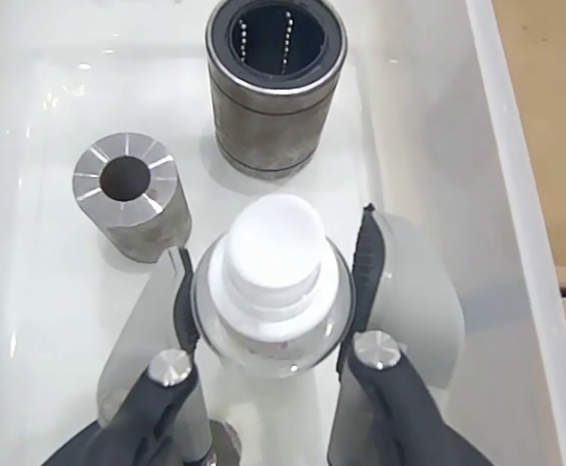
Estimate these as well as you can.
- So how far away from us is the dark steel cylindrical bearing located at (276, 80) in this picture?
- 0.159 m.
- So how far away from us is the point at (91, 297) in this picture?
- 0.203 m.
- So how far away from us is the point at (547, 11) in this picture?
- 0.266 m.
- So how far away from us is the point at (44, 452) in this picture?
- 0.183 m.
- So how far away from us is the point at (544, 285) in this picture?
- 0.116 m.
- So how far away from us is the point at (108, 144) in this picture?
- 0.171 m.
